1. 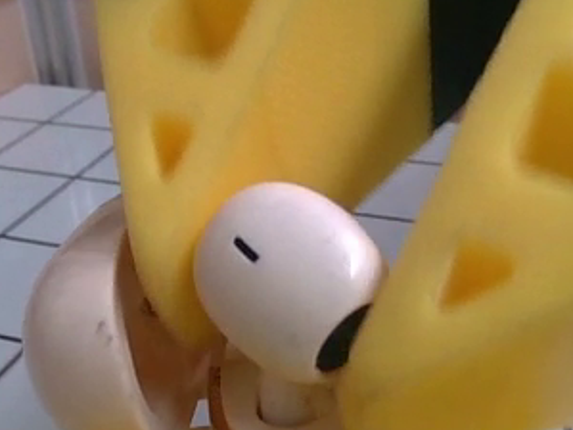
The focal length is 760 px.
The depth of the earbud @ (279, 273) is sixty-one millimetres.
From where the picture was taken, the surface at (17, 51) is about eight hundred fifty-three millimetres away.
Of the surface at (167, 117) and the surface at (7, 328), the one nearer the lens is the surface at (167, 117).
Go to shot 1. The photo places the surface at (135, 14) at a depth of seventy-eight millimetres.
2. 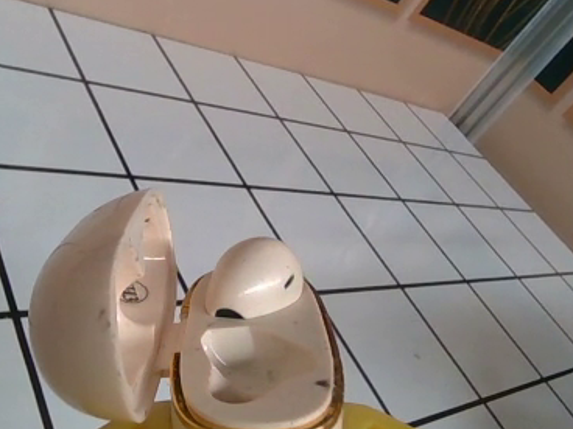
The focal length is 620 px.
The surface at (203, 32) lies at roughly five hundred eighty-eight millimetres from the camera.
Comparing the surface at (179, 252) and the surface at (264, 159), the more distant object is the surface at (264, 159).
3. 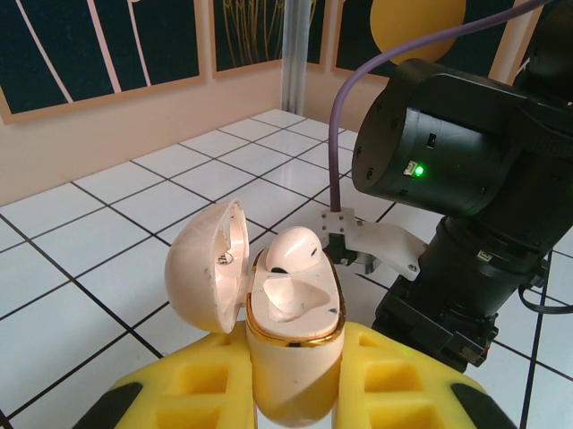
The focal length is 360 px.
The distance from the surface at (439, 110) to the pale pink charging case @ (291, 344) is one hundred thirty-four millimetres.
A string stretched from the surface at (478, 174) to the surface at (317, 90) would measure seven hundred thirty-four millimetres.
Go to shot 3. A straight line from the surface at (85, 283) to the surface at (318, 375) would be three hundred fifty-nine millimetres long.
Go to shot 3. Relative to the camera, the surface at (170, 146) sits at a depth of six hundred fifty-two millimetres.
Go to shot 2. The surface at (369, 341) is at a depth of four hundred nine millimetres.
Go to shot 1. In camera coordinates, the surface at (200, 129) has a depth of seventy millimetres.
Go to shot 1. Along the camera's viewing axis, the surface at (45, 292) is seventy-two millimetres out.
